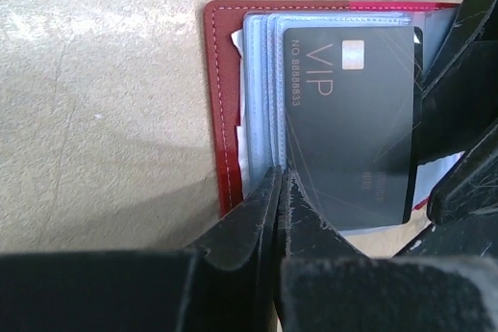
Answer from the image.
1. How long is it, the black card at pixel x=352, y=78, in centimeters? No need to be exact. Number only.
8
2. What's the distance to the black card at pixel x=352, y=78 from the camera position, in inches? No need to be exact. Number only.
6
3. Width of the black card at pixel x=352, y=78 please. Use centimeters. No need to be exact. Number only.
5
